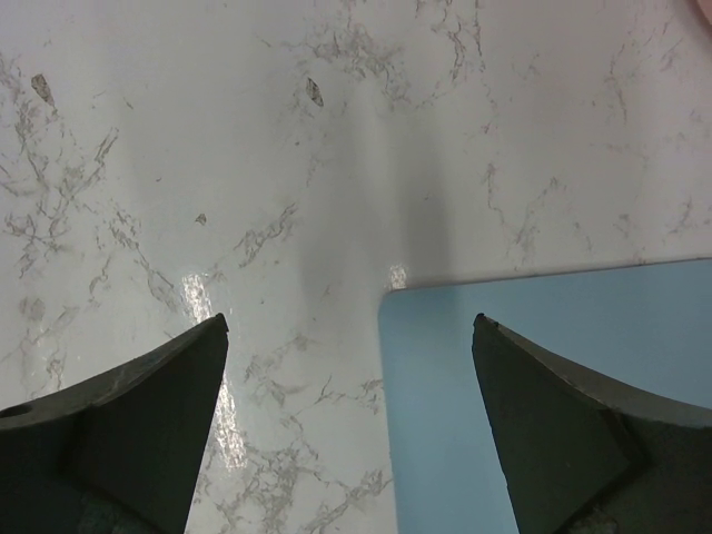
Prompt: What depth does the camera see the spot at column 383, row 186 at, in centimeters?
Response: ~20.9 centimeters.

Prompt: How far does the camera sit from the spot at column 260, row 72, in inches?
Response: ~8.0 inches.

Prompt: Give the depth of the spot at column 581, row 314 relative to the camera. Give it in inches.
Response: ~8.5 inches.

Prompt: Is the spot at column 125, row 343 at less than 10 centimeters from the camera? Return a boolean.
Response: False

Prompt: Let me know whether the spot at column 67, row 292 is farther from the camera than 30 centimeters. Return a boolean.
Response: False

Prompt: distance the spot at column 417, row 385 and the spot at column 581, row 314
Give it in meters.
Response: ~0.089 meters.

